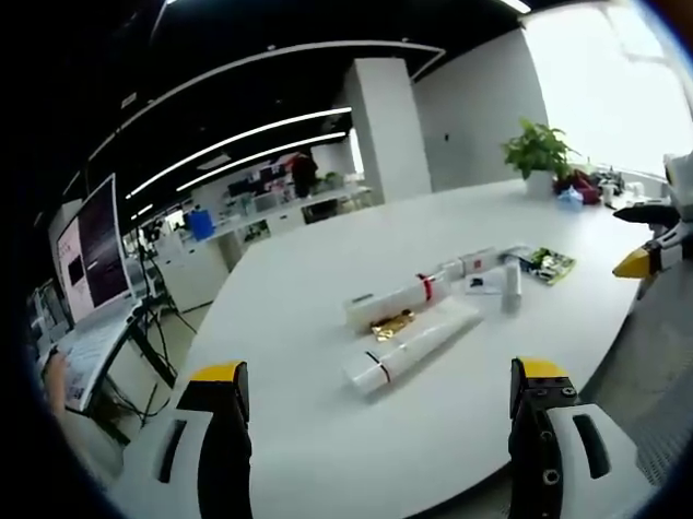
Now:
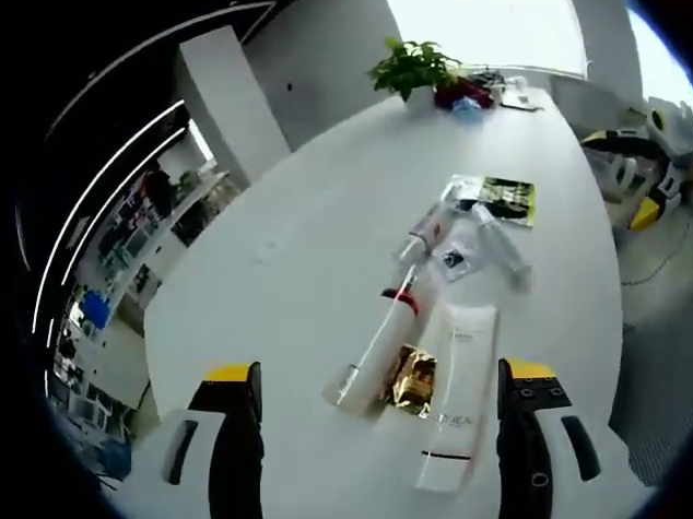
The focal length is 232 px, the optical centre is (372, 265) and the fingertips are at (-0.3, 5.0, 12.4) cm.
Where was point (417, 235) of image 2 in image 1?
[461, 260]
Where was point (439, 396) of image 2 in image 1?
[407, 336]
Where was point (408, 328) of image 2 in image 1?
[416, 302]
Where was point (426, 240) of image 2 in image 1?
[465, 266]
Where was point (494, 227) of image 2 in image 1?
[513, 270]
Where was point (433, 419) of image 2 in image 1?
[392, 341]
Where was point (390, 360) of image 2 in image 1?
[394, 308]
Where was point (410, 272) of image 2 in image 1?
[440, 273]
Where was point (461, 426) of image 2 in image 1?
[404, 352]
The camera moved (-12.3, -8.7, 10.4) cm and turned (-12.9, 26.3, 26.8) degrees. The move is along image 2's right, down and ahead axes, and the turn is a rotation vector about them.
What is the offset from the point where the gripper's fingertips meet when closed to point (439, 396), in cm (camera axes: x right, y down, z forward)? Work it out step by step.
Match in image 1: (407, 336)
Lens distortion: too large to triangulate
Depth: about 16.7 cm
Right of the camera: about 5.7 cm
Down from the camera: about 11.0 cm
Offset = (right, down, depth) - fingertips = (5.7, 11.0, 16.7) - (-0.3, 5.0, 12.4) = (6.0, 6.0, 4.3) cm
If I closed now, would that point be between the fingertips? no
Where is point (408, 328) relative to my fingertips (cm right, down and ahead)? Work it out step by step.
Match in image 1: (416, 302)
Lens distortion: small
Without the rotation = (416, 302) rotated by (12.9, -26.3, -26.8) degrees = (311, 252)
Shift in x = 311 - 408 = -97 px
Pixels from centre = 311 - 372 = -61 px
Depth = (focal length * move right - pixels from centre * move ahead) / shift = (232 * (-12.3) - (-61) * 10.4) / (-97) = (-2853.6 - (-634.4)) / (-97) = -2219.2 / (-97) = 22.9 cm
Right of the camera: about 3.6 cm
Down from the camera: about 6.5 cm
Offset = (right, down, depth) - fingertips = (3.6, 6.5, 22.9) - (-0.3, 5.0, 12.4) = (3.9, 1.5, 10.5) cm
If I closed now, would that point be between the fingertips? no
